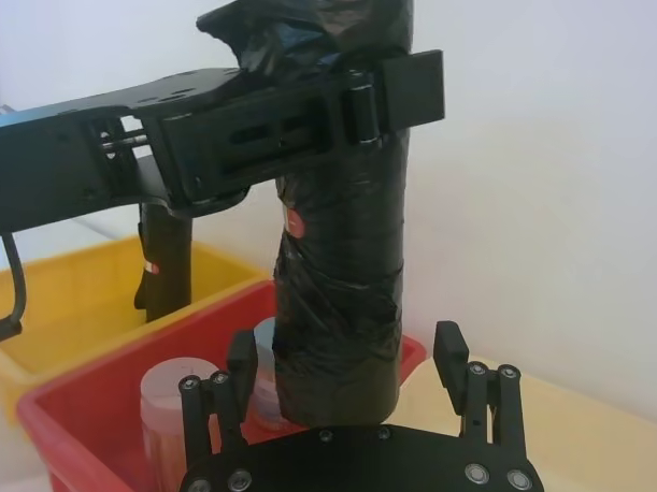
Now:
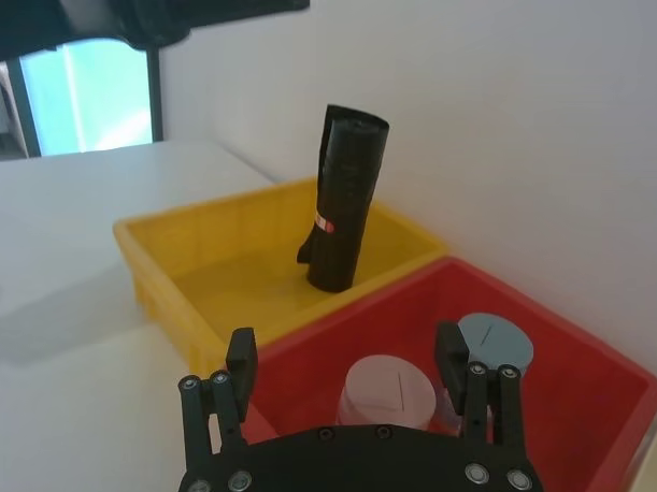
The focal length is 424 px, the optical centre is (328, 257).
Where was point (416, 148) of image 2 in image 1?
hidden
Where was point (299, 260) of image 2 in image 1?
[137, 306]
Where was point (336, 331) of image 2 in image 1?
[151, 351]
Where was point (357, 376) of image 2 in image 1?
[155, 375]
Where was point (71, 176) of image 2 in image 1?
out of view
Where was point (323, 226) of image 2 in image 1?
[149, 269]
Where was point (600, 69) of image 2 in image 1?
hidden
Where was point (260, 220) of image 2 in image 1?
[96, 275]
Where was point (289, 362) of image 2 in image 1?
[103, 382]
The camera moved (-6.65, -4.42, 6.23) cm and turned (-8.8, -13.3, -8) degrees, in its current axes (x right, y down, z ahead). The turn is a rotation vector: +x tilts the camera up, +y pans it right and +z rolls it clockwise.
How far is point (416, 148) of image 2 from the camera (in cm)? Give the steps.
In image 1: hidden, so can't triangulate
Depth ≈ 42.4 cm
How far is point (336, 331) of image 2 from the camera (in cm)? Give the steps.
In image 1: (151, 351)
Lens distortion: small
With the camera's turn undone = (151, 351) rotated by (8.8, 13.3, 8) degrees = (254, 264)
Parallax in x = 254 - 336 = -82 px
Pixels from centre = 254 - 328 = -74 px
Depth = (focal length × move right - pixels from centre × move ahead) / parallax = (424 × (-6.65) - (-74) × 6.23) / (-82) = (-2819.6 - (-461.02)) / (-82) = -2358.58 / (-82) = 28.8 cm
